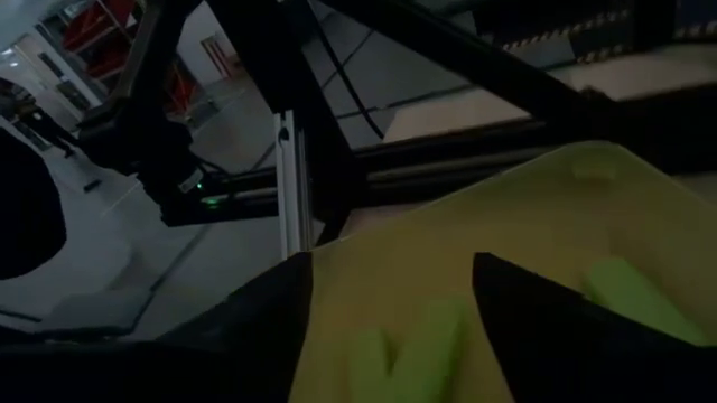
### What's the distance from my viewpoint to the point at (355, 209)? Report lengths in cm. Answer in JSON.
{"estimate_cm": 33.7}

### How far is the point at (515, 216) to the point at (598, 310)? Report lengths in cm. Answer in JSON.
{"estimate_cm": 13.6}

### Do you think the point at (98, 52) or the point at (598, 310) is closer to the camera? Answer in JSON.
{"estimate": "point at (598, 310)"}

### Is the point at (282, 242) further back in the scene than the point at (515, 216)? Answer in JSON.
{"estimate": true}

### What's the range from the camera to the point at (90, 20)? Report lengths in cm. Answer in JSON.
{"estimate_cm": 293.3}

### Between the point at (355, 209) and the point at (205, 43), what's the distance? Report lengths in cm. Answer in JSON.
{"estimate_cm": 423.0}

